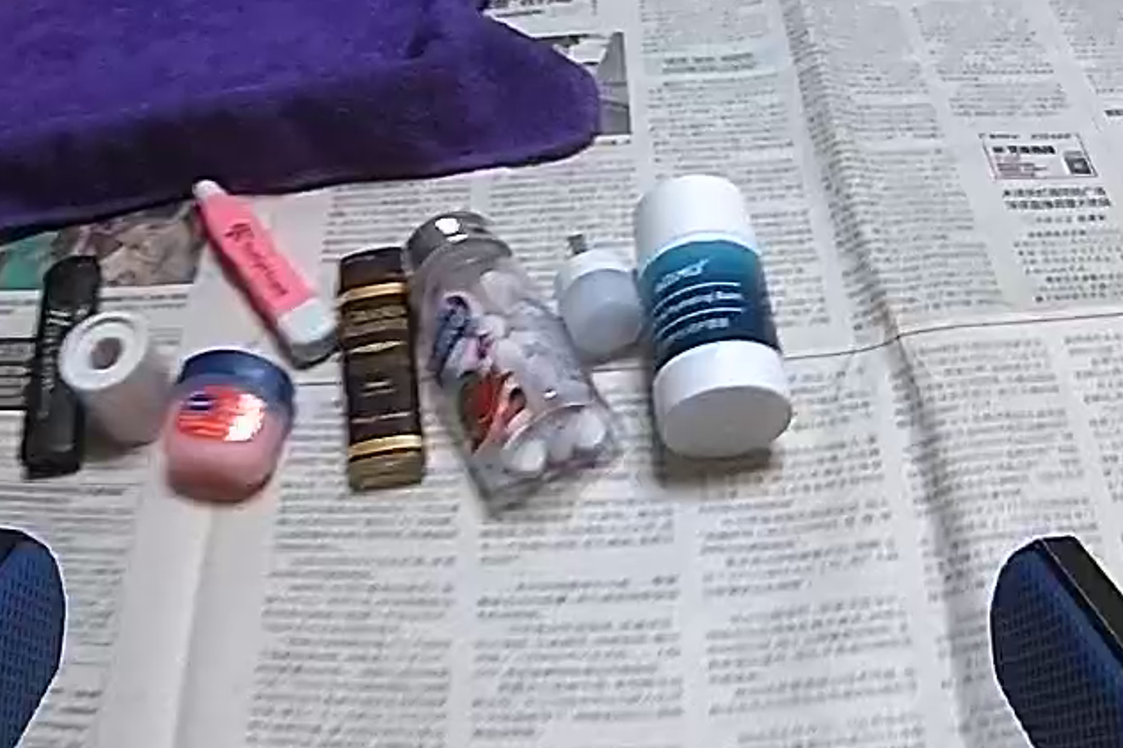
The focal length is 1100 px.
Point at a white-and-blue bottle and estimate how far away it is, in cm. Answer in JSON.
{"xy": [711, 322], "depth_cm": 28.0}
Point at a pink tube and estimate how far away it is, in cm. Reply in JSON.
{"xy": [262, 269], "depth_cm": 34.2}
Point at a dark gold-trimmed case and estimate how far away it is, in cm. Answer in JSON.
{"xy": [381, 375], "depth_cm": 31.1}
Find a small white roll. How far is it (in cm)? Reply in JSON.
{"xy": [114, 375], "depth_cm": 29.7}
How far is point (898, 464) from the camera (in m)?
0.279
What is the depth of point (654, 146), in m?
0.374
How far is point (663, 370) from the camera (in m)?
0.279
